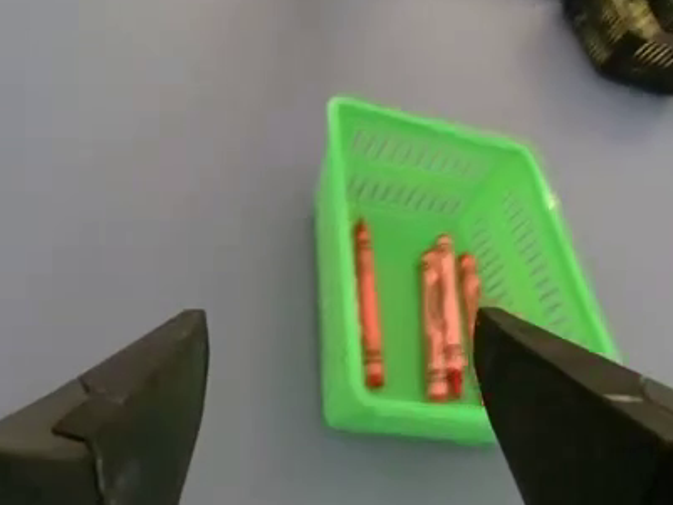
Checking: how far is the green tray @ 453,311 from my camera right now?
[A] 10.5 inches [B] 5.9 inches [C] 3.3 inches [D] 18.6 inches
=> A
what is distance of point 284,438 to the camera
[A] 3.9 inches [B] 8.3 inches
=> B
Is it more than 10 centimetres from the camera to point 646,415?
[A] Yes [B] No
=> B
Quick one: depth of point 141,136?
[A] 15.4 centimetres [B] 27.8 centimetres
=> B
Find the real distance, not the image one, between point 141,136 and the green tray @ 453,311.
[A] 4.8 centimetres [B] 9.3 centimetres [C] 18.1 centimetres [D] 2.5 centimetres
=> C
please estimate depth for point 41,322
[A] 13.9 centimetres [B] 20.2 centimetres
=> B
